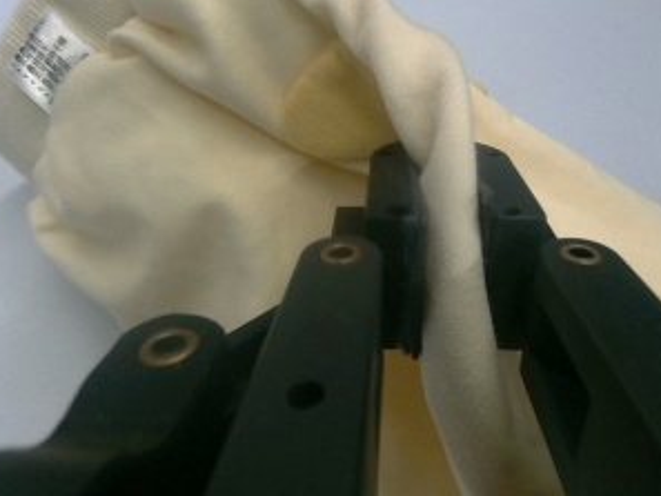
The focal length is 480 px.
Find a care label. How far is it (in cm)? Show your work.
Location: (43, 56)
Endpoints: (23, 92), (69, 27)
Span in the image = √((69 − 23)² + (92 − 27)²) = 80 px
Actual span ≈ 2.3 cm
Distance = focal length × actual span ÷ span in the image = 480 × 2.3 ÷ 80 = 13.8 cm
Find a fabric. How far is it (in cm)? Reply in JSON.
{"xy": [452, 254], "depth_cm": 9.0}
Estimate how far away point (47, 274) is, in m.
0.150
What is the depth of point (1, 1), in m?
0.193
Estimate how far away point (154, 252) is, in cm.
12.2
